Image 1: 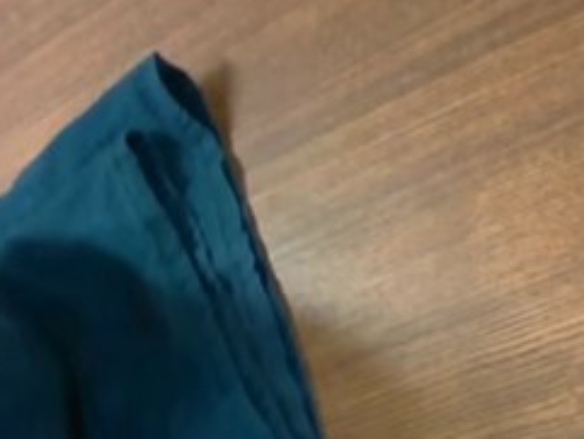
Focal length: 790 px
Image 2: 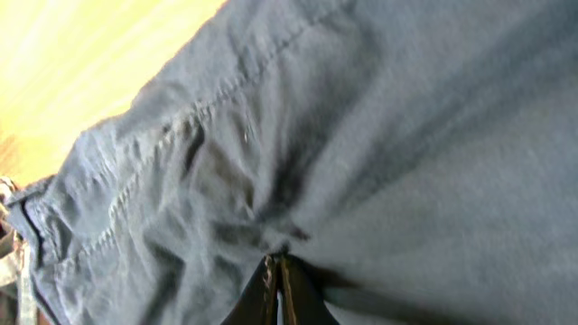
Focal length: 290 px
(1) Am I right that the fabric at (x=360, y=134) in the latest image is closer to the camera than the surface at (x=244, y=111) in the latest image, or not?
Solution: yep
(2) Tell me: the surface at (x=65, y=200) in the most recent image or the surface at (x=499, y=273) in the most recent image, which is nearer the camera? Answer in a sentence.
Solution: The surface at (x=499, y=273) in the most recent image is closest.
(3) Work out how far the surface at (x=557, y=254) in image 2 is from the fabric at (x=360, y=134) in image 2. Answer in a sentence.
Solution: They're about 0.052 m apart.
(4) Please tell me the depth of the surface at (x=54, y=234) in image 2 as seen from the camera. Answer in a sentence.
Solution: It's 0.239 m away.
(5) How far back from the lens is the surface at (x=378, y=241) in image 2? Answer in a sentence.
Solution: That's 0.085 m.
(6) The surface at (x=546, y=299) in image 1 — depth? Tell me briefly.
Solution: About 0.271 m.
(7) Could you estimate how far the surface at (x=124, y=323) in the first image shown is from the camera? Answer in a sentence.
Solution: I'd say 0.379 m.
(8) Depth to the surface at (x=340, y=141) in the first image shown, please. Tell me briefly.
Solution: Close to 0.341 m.
